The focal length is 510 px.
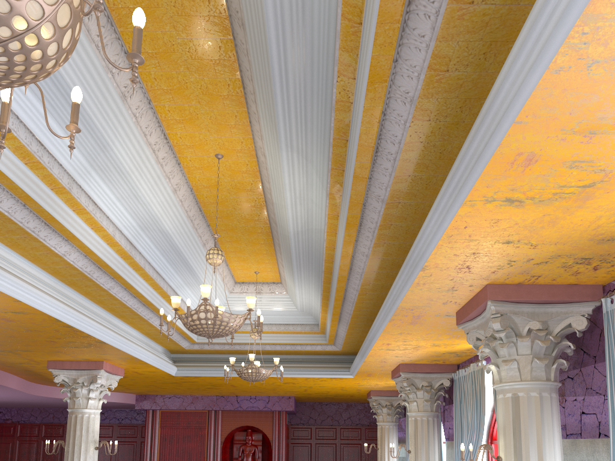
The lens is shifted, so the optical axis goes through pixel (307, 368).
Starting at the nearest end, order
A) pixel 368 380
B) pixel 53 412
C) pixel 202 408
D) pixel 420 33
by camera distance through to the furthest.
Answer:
pixel 420 33, pixel 368 380, pixel 202 408, pixel 53 412

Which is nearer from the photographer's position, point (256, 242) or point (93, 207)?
point (93, 207)

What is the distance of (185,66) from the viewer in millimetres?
4380

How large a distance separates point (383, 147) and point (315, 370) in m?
7.92

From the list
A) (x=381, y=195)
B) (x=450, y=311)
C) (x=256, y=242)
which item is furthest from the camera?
(x=256, y=242)

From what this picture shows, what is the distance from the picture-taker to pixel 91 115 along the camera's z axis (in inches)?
169

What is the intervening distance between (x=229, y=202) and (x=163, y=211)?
39.6 inches

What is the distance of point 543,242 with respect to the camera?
12.3 feet

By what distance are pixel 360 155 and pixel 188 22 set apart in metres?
1.67

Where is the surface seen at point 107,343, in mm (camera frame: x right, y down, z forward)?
(-3019, -387, 7752)

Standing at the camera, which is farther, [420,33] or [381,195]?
[381,195]

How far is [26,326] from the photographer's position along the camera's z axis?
6.66 m

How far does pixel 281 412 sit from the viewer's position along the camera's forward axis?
16403 millimetres

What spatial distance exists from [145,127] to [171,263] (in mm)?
2854

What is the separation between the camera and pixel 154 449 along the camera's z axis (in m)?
16.2

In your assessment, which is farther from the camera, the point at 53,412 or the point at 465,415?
the point at 53,412

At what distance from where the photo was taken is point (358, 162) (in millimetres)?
3922

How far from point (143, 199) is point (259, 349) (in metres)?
5.76

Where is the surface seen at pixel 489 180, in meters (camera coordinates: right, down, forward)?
(1.02, -1.05, 2.88)

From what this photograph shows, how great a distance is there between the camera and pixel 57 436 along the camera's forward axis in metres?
18.3

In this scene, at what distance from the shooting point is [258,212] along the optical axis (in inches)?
281

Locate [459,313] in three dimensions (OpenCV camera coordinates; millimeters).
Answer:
(1658, -600, 5600)

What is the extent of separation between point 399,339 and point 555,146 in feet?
15.6
